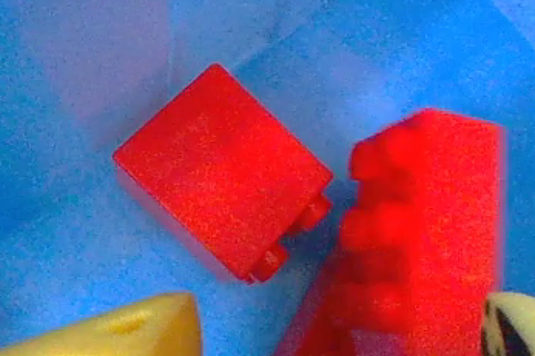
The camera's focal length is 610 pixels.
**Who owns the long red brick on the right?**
I can't tell from the photo who owns it.

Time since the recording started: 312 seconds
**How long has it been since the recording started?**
It has been 312 seconds since the recording started.

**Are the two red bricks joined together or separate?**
Separate

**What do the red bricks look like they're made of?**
They seem to be made of plastic.

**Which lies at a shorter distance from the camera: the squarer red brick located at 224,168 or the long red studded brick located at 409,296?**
the long red studded brick

